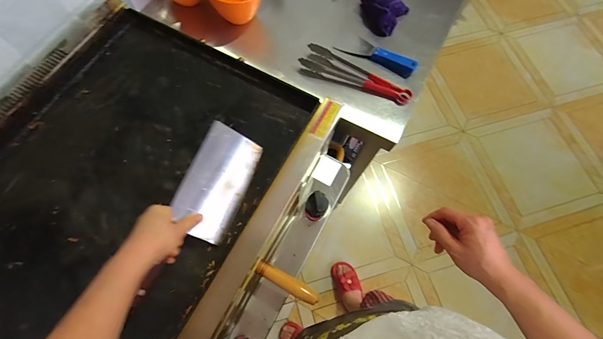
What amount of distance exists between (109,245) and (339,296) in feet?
3.306

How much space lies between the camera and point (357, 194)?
1404 mm

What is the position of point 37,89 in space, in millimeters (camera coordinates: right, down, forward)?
(-516, -157, 543)

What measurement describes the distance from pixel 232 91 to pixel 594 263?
71.02 inches

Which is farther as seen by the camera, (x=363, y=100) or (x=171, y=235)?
(x=363, y=100)

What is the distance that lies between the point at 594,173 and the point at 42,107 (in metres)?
2.242

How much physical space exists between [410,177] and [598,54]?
146.4 cm

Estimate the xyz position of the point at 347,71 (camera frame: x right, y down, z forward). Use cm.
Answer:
(11.9, -25.3, 73.9)

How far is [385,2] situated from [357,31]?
10.4 centimetres

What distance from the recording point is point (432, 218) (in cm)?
44.0

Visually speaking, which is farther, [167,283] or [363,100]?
[363,100]

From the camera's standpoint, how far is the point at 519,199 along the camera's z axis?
1.708 m

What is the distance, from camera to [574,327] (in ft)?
1.115

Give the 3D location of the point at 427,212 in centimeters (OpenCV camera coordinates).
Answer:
(60.9, 20.6, 140.3)

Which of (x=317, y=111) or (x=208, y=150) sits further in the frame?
(x=317, y=111)

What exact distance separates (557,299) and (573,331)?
4.569 ft

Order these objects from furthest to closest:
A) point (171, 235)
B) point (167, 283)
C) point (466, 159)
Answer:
point (466, 159), point (167, 283), point (171, 235)

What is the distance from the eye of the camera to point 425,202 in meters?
1.434

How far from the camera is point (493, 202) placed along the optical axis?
143.4 cm

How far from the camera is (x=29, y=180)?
1.660ft

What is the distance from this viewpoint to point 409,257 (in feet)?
4.363

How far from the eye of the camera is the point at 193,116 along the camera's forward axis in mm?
569

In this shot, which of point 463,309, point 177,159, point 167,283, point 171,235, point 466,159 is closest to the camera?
point 171,235
